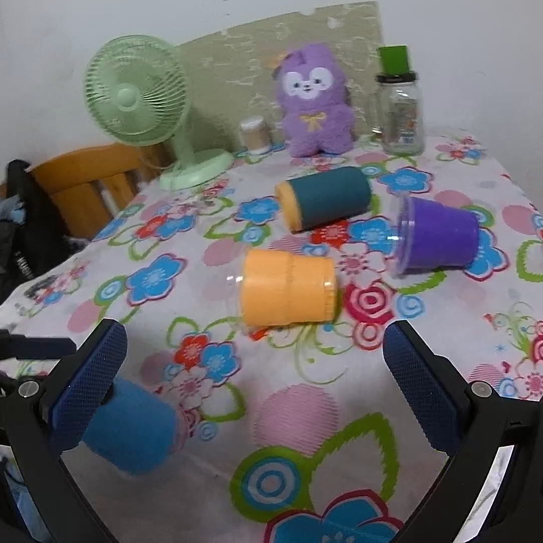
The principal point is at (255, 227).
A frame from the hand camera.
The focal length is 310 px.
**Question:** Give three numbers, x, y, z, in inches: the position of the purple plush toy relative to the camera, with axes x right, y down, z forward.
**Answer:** (4.0, -10.0, 20.2)

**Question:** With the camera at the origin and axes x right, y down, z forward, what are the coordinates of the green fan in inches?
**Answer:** (-8.0, -10.1, 18.0)

